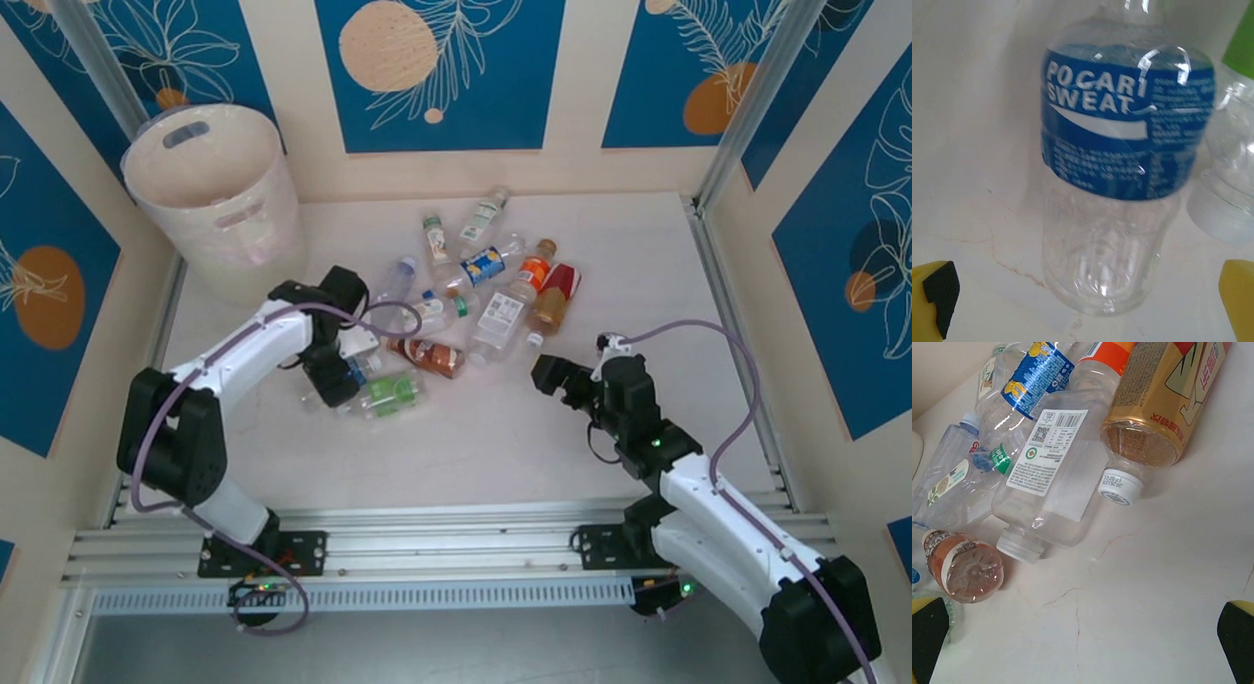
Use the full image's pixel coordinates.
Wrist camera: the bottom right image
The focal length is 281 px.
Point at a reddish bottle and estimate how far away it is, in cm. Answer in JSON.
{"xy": [962, 564], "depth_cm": 24.7}
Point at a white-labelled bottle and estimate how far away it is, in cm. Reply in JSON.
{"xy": [1051, 477], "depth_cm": 22.9}
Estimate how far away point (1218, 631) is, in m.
0.095
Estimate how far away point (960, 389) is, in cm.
59.3
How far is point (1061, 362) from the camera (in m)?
0.295
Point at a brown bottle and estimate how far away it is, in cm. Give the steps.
Location: (1151, 406)
Endpoints: (1114, 396), (1192, 430)
Span in the image = sqrt((1192 - 1114)^2 + (430 - 396)^2) = 85 px
Physical span: about 6.2 cm
Distance from the camera = focal length * physical span / span in the image = 281 * 6.2 / 85 = 20.5 cm
